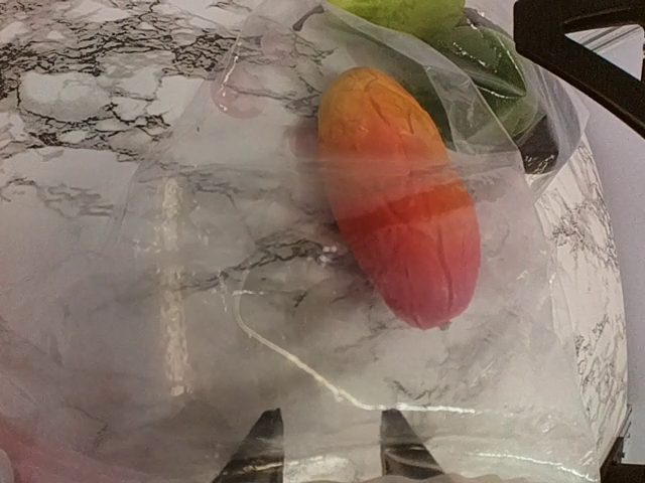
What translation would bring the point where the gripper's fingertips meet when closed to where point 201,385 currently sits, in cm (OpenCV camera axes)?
(-4.3, -0.7, 0.9)

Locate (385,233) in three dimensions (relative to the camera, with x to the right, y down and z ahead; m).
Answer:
(0.019, -0.005, 0.114)

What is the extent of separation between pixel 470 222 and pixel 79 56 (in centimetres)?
16.8

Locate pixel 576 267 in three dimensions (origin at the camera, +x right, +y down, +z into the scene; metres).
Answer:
(0.270, 0.020, 0.303)

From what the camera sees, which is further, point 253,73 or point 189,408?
point 253,73

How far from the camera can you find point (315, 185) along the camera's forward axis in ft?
0.47

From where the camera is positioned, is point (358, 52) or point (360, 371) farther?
point (358, 52)

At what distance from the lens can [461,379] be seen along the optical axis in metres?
0.17

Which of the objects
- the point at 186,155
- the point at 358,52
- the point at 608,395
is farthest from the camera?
the point at 608,395

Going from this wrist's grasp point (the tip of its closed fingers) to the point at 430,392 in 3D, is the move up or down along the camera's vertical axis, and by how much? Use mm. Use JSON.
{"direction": "down", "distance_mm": 18}

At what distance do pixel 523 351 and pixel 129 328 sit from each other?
0.24 m

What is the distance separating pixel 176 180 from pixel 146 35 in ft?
0.24

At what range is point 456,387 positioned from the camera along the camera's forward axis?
0.537 ft

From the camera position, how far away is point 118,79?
0.342 ft

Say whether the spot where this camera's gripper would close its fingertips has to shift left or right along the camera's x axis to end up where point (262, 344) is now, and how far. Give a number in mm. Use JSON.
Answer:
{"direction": "left", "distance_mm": 25}

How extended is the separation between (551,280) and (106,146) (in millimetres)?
323

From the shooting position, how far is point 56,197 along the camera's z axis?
87 mm

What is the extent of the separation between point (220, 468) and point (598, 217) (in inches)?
22.23

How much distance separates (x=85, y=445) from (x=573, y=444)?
1.300 feet

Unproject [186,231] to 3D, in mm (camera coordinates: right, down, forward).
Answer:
(-49, -6, 110)

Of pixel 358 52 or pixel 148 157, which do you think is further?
pixel 358 52

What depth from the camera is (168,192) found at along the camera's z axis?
0.11 metres

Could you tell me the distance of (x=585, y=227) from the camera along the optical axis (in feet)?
1.15

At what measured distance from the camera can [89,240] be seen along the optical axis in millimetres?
92

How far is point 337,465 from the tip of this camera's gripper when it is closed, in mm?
44

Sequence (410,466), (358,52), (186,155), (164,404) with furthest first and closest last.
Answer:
1. (358,52)
2. (186,155)
3. (164,404)
4. (410,466)

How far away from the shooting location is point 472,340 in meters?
0.18
